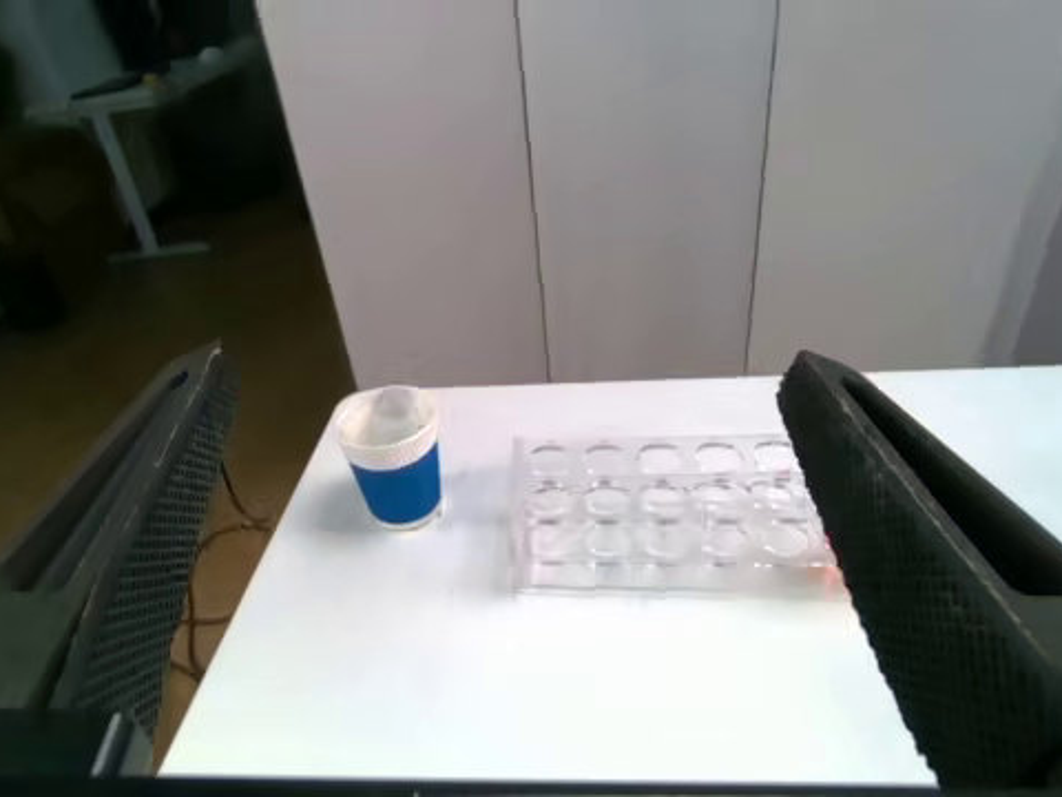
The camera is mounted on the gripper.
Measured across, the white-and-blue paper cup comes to 6 centimeters.
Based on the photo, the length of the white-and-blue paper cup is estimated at 11 centimeters.
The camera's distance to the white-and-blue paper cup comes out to 54 centimeters.
